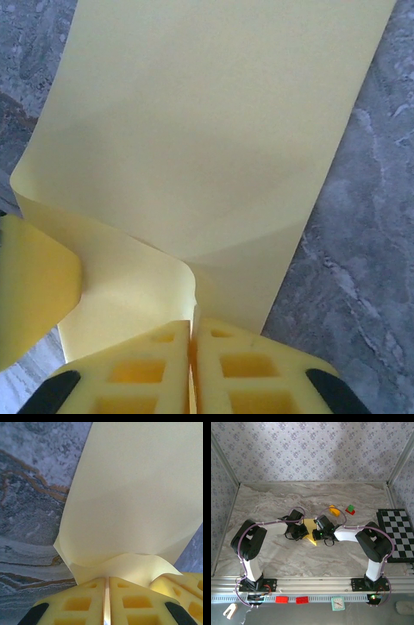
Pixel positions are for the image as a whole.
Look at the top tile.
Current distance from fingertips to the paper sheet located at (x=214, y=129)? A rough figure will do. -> Around 6 cm, I'd say.
